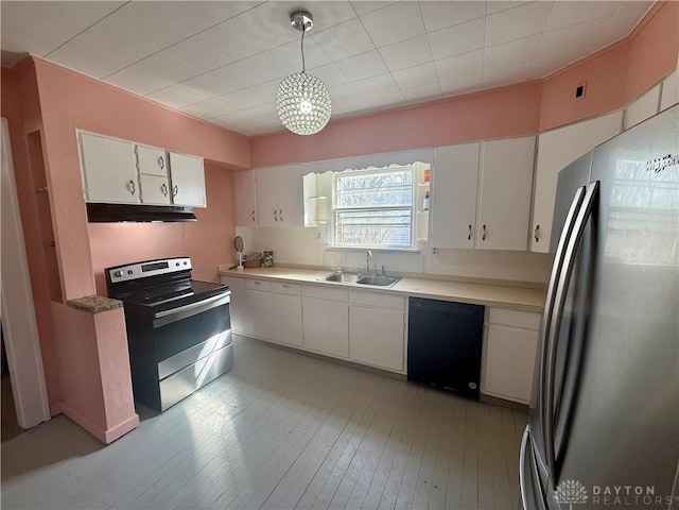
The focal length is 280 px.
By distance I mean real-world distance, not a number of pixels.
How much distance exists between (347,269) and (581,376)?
271cm

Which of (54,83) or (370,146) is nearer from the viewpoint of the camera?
(54,83)

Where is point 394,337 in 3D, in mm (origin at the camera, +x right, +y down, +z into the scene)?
(508, 765, 2615)

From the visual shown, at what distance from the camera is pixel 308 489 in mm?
1605

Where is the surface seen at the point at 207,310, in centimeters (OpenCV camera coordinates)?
(-121, 51, 257)

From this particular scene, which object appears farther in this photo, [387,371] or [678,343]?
[387,371]

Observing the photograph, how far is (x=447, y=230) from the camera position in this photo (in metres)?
2.58

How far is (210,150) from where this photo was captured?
304cm

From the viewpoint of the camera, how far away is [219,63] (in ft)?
6.17

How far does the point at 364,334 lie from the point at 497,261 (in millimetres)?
1426

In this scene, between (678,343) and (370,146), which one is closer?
(678,343)

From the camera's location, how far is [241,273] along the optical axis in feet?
11.2

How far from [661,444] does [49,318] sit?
3.26 metres

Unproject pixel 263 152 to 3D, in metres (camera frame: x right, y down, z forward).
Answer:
(-0.94, -1.27, 3.49)

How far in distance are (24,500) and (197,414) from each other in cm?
92

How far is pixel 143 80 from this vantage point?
82.7 inches

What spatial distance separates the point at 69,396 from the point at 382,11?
3.39 metres

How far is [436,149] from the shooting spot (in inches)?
101

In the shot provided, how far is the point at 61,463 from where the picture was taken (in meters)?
1.79

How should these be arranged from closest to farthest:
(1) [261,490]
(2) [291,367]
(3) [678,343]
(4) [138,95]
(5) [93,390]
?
(3) [678,343], (1) [261,490], (5) [93,390], (4) [138,95], (2) [291,367]

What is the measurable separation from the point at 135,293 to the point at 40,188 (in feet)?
3.28

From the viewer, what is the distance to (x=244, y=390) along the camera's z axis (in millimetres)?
2541

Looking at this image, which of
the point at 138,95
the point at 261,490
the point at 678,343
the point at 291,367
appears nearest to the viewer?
the point at 678,343
